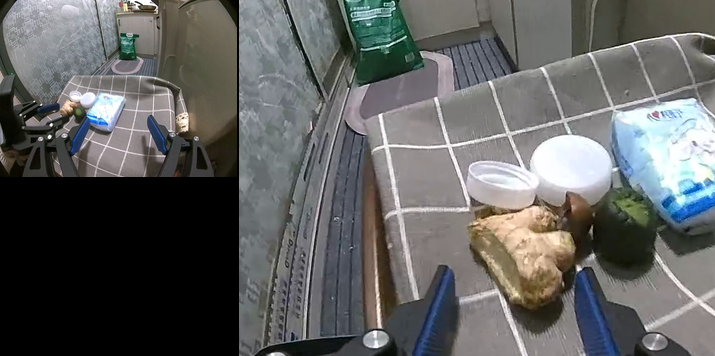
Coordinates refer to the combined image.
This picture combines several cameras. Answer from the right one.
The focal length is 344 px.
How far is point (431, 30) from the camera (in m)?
1.275
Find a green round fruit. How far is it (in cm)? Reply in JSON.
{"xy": [625, 224], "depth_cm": 12.3}
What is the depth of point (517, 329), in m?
0.113
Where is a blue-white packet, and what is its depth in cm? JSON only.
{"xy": [683, 166], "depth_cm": 14.0}
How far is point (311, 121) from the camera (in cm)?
80.7
